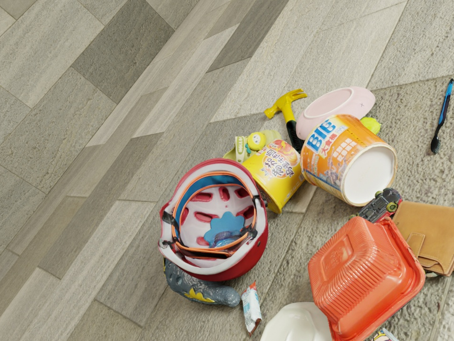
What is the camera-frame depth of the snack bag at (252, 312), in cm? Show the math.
Edge pixels: (255, 281), (250, 336)
Actual span parallel to the image plane ≈ 10.0 cm
Apparent span = √((255 − 250)² + (336 − 281)²) = 55 px
Focal length ≈ 430 px
Distance = focal length × actual span ÷ apparent span = 430 × 10.0 ÷ 55 = 78.2 cm
